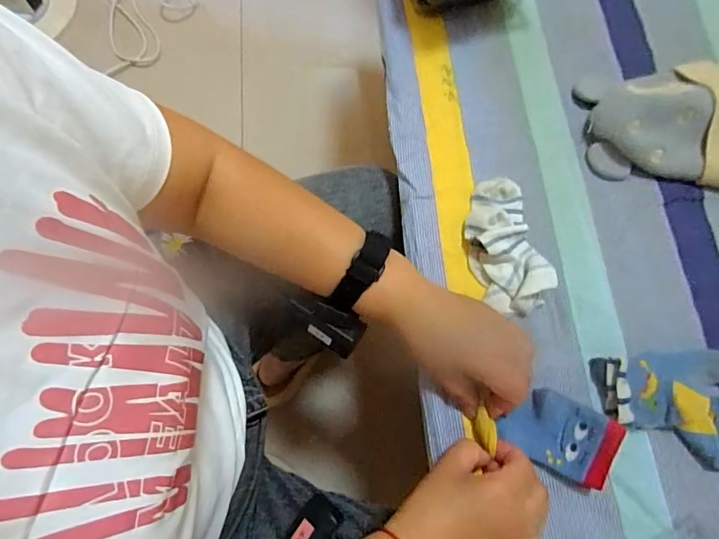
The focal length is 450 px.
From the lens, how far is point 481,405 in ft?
1.28

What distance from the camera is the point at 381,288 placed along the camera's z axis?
36.1 centimetres

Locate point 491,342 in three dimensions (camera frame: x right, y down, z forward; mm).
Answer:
(102, 57, 363)

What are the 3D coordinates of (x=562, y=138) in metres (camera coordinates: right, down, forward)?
(0.218, -0.142, 0.508)

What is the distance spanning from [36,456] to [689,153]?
0.57 meters

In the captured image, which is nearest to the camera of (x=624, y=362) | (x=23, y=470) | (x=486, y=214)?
(x=23, y=470)

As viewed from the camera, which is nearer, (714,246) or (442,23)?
(714,246)

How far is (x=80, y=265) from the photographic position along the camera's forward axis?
0.643ft

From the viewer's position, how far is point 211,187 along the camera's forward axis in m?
0.33

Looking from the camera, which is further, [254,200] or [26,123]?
[254,200]

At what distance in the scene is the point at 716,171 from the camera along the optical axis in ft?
1.57

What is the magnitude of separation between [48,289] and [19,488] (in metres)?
0.08

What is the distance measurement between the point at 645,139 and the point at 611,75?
8.9 cm

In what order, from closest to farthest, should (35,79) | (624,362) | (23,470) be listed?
(23,470), (35,79), (624,362)

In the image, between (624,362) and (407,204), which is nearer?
(624,362)

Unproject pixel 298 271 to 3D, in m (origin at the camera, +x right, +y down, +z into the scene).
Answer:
(-0.051, 0.002, 0.362)

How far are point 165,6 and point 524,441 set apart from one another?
4.028 feet

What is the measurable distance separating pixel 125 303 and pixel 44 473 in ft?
0.26

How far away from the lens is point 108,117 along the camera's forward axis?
0.25 metres

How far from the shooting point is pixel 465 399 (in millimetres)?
393

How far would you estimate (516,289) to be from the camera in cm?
43.7

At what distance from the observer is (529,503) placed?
0.34 m

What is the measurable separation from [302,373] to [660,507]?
1.836ft
